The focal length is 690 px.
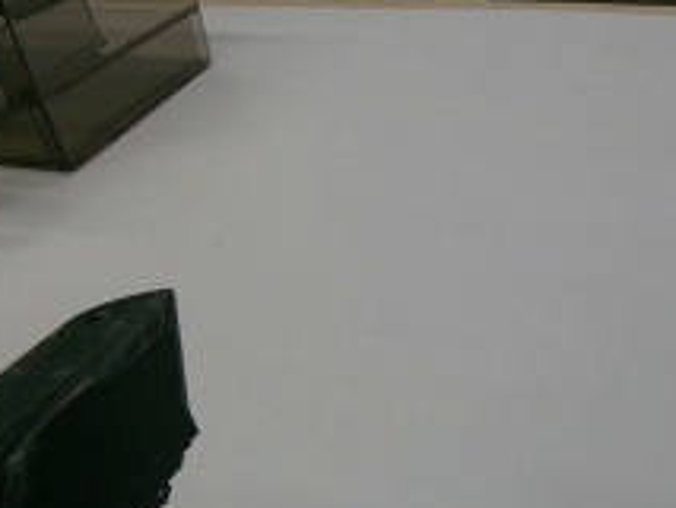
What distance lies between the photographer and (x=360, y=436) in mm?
189

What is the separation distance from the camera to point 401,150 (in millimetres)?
319

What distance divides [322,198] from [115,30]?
0.486ft

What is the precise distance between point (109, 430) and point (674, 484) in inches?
5.56

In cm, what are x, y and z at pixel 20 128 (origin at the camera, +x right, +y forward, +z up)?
(-13.9, 33.5, 5.6)

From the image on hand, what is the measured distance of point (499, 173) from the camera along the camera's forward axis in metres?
0.292

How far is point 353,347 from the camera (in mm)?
217

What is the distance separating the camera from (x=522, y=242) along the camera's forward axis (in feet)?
0.818

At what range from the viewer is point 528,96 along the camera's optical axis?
34.8cm

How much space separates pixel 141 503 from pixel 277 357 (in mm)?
138

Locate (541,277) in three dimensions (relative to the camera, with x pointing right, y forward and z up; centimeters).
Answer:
(7.0, 23.1, -0.8)

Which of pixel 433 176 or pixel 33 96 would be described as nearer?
pixel 433 176

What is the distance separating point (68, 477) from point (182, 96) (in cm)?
35.2

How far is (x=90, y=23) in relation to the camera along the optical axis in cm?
34.4

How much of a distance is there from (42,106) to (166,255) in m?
0.102

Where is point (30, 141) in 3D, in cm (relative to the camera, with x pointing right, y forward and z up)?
(-13.7, 33.8, 5.1)

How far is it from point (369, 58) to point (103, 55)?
14.6cm

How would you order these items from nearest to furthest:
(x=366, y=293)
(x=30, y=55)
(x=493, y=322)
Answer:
(x=493, y=322) → (x=366, y=293) → (x=30, y=55)

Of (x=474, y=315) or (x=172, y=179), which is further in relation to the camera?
(x=172, y=179)

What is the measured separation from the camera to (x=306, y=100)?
14.87 inches

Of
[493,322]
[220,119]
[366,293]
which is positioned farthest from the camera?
[220,119]

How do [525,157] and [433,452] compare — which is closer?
[433,452]

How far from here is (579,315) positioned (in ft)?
0.698
